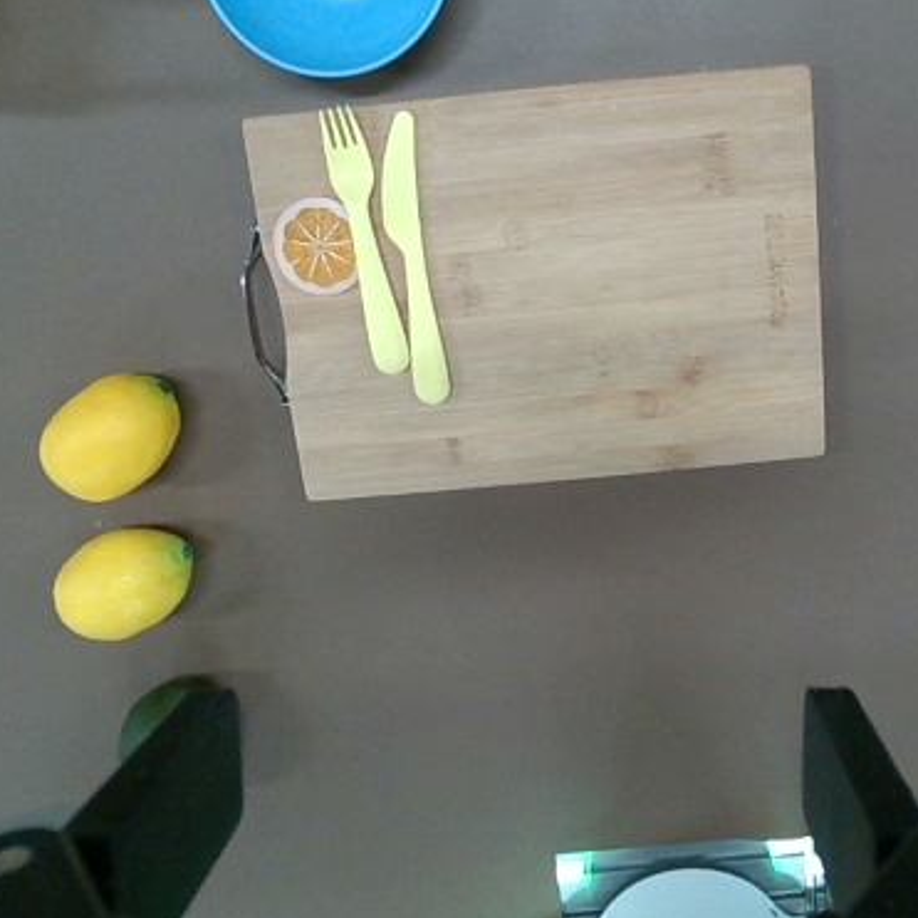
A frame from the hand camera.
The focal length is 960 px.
the orange est. width: 47 mm
direct distance the wooden cutting board at (622, 226)–the orange at (315, 251): 181 mm
